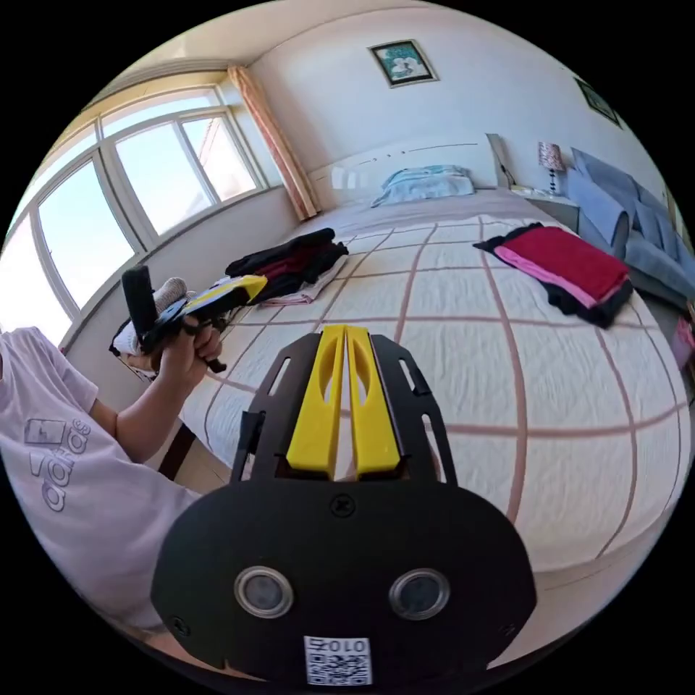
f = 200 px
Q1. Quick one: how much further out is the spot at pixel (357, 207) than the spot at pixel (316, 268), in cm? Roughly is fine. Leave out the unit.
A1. 101

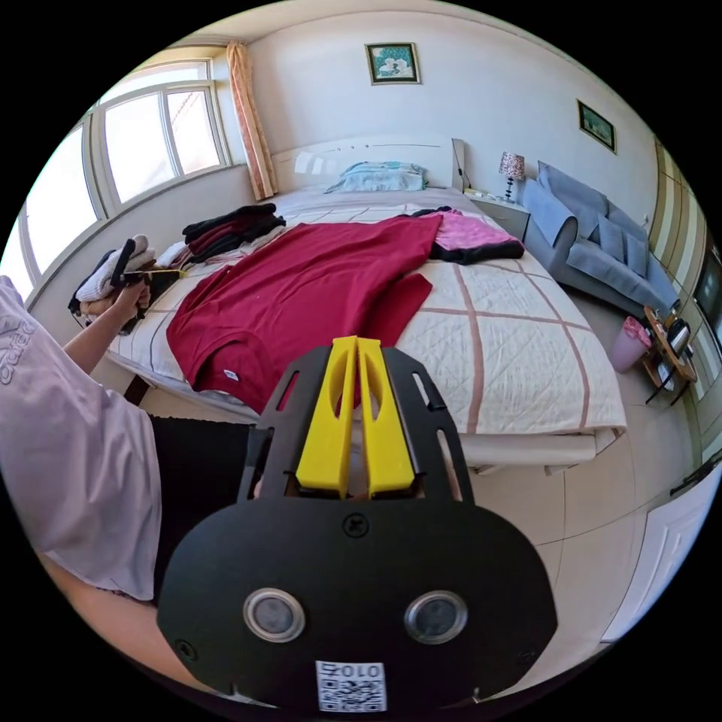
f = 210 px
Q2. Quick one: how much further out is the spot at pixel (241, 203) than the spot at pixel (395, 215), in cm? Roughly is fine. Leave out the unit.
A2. 78

